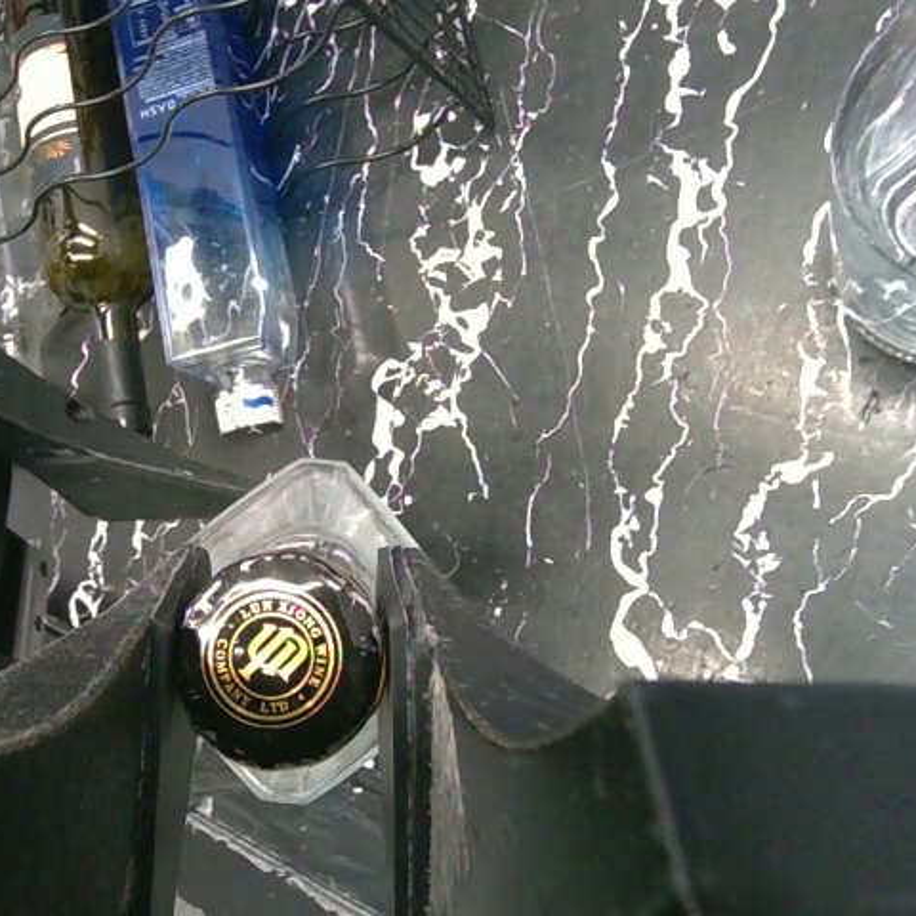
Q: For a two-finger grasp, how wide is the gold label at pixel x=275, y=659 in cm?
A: 1.7 cm
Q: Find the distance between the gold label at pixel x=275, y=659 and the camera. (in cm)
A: 11.1 cm
